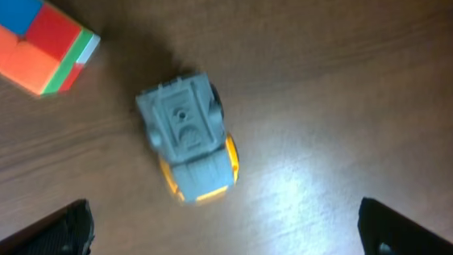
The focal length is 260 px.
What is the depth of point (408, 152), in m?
0.290
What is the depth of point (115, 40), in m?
0.210
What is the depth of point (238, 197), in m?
0.258
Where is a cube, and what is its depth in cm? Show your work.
Location: (24, 39)
Opposite edges: (6, 78), (51, 5)
Size in pixels = √((51 − 6)² + (78 − 5)²) = 86 px
Physical size ≈ 5.2 cm
Distance from the camera = focal length × physical size / size in pixels = 260 × 5.2 / 86 = 15.7 cm
